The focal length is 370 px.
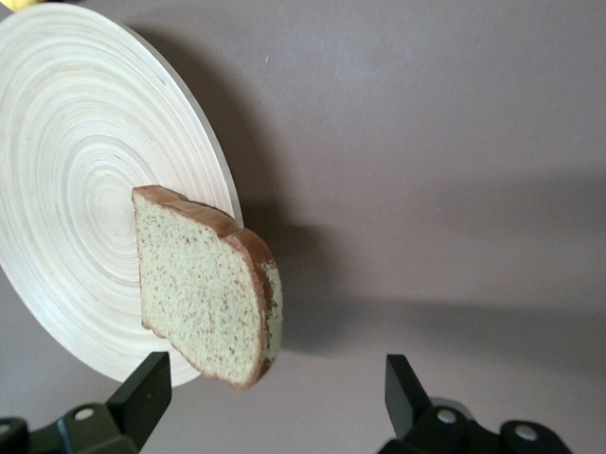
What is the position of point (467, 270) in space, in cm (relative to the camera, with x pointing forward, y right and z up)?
(20.8, 9.2, -2.4)

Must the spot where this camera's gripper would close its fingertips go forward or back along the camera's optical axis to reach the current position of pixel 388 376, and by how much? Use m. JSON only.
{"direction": "back", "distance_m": 0.022}

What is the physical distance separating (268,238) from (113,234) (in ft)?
0.50

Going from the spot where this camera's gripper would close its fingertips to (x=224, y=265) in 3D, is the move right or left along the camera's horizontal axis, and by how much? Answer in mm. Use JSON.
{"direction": "left", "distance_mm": 34}

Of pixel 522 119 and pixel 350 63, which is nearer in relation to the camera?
pixel 522 119

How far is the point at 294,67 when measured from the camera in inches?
8.63

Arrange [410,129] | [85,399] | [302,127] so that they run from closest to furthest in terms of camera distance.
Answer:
[410,129] → [302,127] → [85,399]

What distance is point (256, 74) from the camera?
232mm

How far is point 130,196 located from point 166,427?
0.25 m

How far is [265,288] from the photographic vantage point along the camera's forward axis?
0.19 metres

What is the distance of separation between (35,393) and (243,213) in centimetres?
45.4

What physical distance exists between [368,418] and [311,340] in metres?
0.07

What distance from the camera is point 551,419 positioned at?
0.21m

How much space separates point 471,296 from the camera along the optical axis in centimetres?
21.1

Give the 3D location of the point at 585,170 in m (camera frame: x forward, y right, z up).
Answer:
(0.172, 0.133, 0.028)

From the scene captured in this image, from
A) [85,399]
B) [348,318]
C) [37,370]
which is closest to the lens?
[348,318]

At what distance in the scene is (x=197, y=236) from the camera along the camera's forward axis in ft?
0.70

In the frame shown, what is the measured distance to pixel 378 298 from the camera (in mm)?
236

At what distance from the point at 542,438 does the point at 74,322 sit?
1.250 feet

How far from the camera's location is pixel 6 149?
0.32m

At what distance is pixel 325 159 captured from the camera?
22.7 cm

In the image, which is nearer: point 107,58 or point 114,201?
point 107,58

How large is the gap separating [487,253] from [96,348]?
34.5 centimetres

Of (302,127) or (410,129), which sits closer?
(410,129)

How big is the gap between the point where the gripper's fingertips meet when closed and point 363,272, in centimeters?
9.2

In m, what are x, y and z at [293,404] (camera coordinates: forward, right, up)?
(0.293, -0.010, -0.141)

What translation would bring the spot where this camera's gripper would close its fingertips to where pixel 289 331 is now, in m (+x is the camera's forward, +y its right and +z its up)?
(0.111, -0.001, -0.017)
